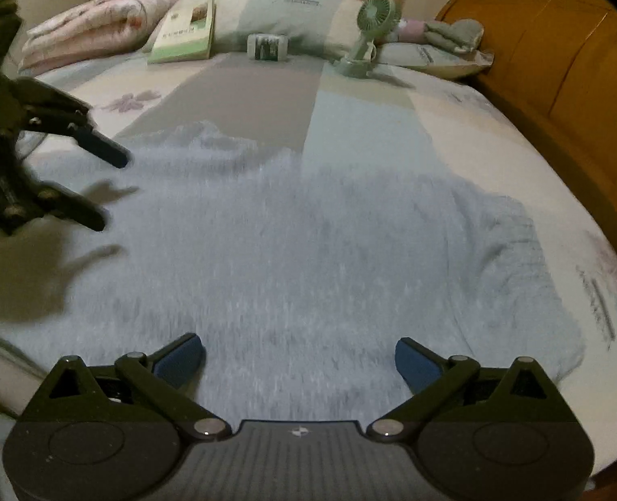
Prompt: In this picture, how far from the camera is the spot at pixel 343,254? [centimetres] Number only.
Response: 20

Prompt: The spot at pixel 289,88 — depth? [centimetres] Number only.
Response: 48

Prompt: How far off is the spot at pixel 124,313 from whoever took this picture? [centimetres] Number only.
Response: 15

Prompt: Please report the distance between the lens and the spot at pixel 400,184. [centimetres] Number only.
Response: 24

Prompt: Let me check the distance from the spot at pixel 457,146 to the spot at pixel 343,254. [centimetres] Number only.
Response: 31

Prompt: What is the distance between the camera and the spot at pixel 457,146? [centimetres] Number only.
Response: 39

